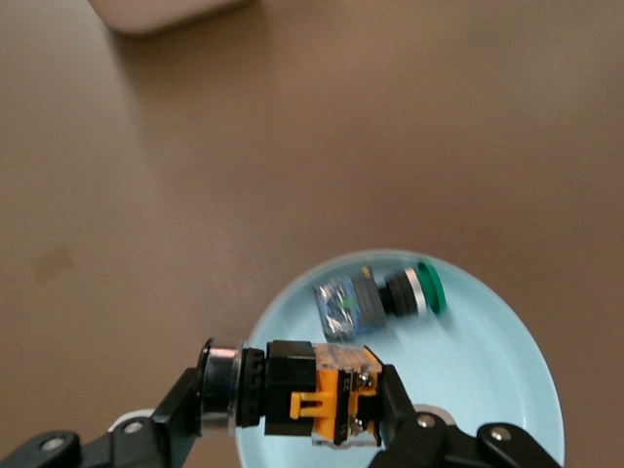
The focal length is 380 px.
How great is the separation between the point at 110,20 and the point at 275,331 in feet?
1.226

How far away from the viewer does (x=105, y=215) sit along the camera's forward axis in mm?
313

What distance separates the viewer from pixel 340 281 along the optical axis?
241 millimetres

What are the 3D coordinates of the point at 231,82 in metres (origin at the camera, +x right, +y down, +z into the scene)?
(-0.083, -0.155, 0.375)

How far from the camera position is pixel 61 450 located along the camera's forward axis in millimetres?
100

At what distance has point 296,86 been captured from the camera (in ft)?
1.196

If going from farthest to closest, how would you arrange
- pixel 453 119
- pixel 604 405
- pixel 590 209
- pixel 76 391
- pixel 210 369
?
1. pixel 453 119
2. pixel 590 209
3. pixel 76 391
4. pixel 604 405
5. pixel 210 369

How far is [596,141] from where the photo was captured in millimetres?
306

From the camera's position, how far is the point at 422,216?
0.289m

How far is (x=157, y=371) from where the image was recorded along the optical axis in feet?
0.826

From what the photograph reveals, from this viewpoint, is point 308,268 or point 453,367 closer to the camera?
point 453,367

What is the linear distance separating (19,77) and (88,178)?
0.601 feet

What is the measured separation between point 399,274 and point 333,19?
309mm

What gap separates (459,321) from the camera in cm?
24.8

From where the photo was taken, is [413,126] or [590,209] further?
[413,126]

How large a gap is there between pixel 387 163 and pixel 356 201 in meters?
0.045

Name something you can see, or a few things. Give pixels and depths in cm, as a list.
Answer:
- green-capped switch [379,301]: 23.1 cm
- blue plate [487,391]: 22.8 cm

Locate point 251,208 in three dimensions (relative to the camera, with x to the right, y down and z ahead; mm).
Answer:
(-52, -24, 305)
